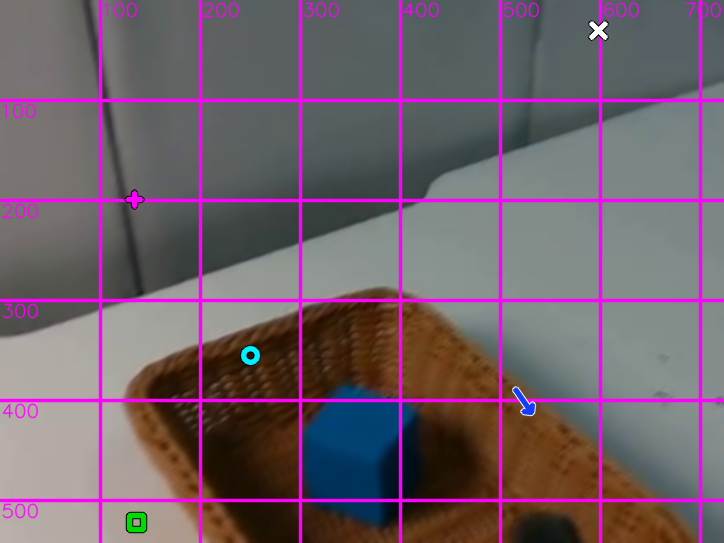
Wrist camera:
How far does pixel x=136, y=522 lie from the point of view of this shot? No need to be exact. Approx. 62 cm
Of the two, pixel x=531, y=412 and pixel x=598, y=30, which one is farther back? Pixel x=598, y=30
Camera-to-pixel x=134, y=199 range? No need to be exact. Approx. 83 cm
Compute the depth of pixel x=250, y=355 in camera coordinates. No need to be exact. Approx. 65 cm
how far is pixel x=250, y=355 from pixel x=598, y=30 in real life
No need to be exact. Approx. 52 cm
